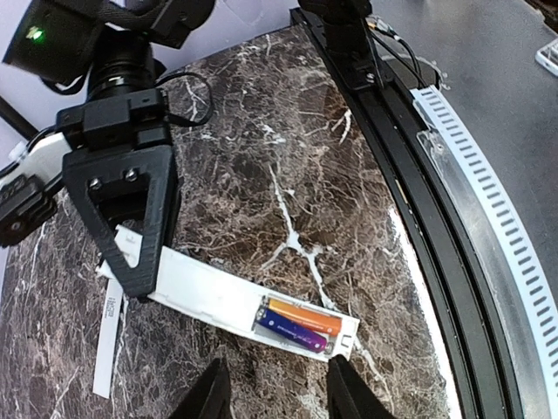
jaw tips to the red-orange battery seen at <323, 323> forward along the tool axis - 5.4 cm.
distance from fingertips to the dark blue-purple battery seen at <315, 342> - 6.4 cm.
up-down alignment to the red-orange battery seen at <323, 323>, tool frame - 3.2 cm down.
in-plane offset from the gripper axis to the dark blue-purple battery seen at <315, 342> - 2.1 cm to the right / 3.9 cm down.
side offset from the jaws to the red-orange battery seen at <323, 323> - 2.5 cm to the right.
